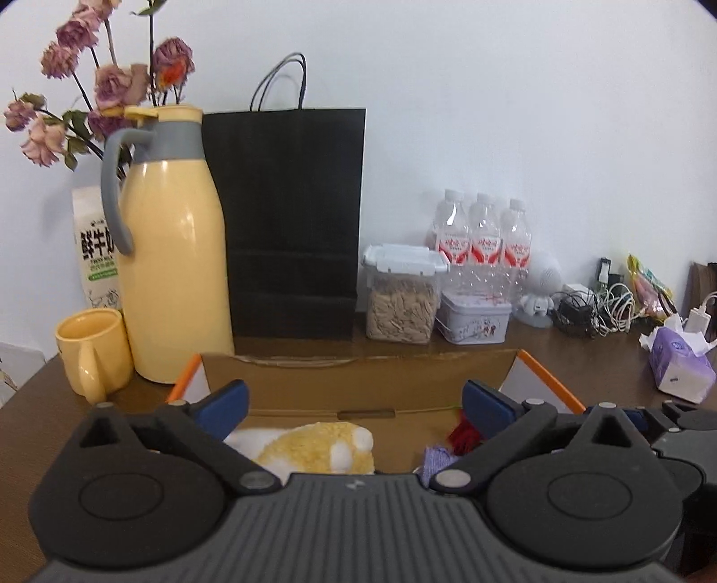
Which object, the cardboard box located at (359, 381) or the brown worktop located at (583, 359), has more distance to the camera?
the brown worktop
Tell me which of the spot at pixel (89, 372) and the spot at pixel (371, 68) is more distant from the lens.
the spot at pixel (371, 68)
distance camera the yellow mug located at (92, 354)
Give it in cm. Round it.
26 cm
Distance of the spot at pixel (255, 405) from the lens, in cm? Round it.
31 cm
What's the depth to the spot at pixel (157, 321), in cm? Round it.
32 cm
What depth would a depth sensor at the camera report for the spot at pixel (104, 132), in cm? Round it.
30 cm
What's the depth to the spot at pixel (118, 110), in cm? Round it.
28 cm
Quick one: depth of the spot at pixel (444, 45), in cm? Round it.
46 cm
